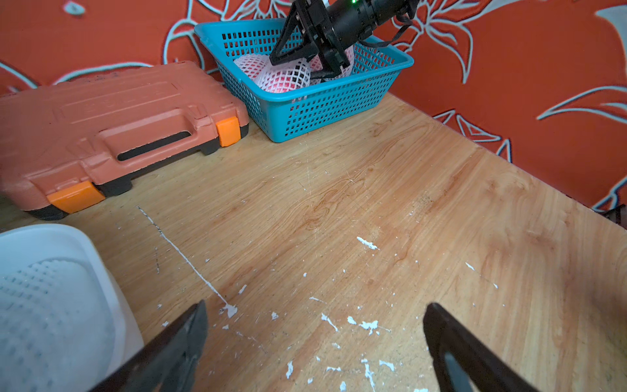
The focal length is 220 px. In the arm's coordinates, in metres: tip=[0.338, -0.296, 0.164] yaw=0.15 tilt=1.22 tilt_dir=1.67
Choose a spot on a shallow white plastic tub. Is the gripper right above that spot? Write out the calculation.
Shallow white plastic tub: at (70, 335)
Where the gripper would land: (296, 362)
Gap right in the picture ≈ -0.194 m
Gap up in the picture ≈ 0.014 m
Picture right, in the arm's axes = (cos(yaw), sin(yaw)) = (cos(0.15), sin(0.15)) = (0.989, 0.149)
Picture up, in the arm's axes = (-sin(yaw), cos(yaw)) = (-0.149, 0.989)
Move = gap right × picture right + gap up × picture up = -0.194 × (0.989, 0.149) + 0.014 × (-0.149, 0.989) = (-0.194, -0.015) m
New position = tip + move = (0.338, -0.296) + (-0.194, -0.015) = (0.144, -0.311) m
Length of the move = √((-0.194)² + (-0.015)²) = 0.195 m
Lined up (within 0.02 m)? 0.195 ≥ 0.02, so no
